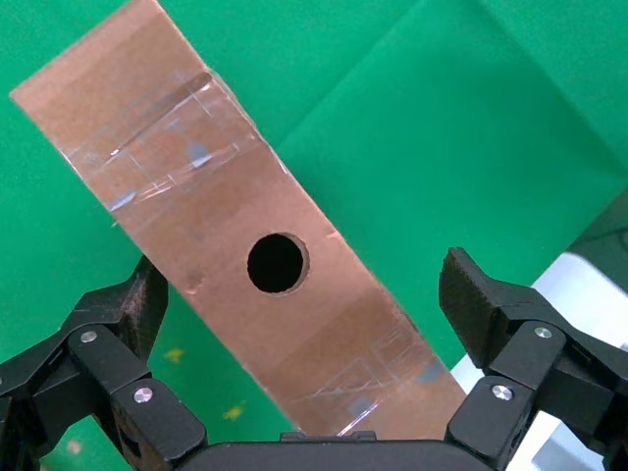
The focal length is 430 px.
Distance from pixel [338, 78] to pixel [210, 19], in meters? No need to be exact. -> around 0.12 meters
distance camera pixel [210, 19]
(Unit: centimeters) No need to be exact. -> around 34 centimeters
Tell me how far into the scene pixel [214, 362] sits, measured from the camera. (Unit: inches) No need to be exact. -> around 15 inches
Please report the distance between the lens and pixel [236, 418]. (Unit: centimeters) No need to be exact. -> around 38 centimeters
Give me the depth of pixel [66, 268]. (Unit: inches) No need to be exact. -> around 13 inches
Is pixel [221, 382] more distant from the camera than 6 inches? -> yes
